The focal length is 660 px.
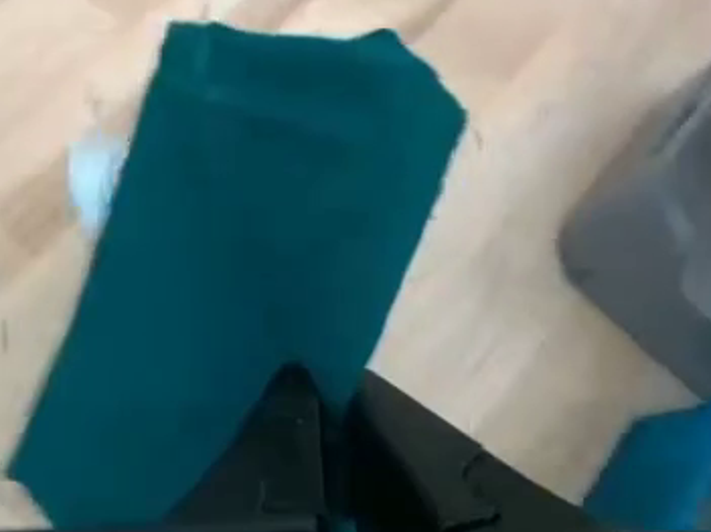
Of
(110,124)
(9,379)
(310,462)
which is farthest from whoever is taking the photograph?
(110,124)

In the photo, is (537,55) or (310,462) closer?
(310,462)

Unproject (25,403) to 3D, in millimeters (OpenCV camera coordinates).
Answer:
(-130, 54, 244)

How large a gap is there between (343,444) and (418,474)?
0.022m

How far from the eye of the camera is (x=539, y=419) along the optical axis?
11.93 inches

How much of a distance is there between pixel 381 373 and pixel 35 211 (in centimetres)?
16.1

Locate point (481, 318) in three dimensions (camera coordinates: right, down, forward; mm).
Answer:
(55, 24, 305)

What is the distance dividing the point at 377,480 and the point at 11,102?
0.835 feet

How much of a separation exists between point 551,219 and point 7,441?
25.9 centimetres

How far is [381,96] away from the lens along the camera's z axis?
0.094m

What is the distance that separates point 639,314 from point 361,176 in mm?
226

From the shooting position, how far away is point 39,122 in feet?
0.874

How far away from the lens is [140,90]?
11.08 inches

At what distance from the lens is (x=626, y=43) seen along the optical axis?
0.357 m

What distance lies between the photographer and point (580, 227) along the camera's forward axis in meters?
0.287

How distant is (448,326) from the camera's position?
0.983 feet

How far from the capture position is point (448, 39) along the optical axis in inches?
12.97

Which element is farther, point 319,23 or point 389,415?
point 319,23

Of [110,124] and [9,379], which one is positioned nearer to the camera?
[9,379]

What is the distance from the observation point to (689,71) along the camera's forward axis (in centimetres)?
36.4

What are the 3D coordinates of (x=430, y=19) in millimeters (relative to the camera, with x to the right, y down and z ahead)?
(35, -120, 329)

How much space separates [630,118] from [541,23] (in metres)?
0.065

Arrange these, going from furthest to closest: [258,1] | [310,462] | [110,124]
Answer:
[258,1]
[110,124]
[310,462]
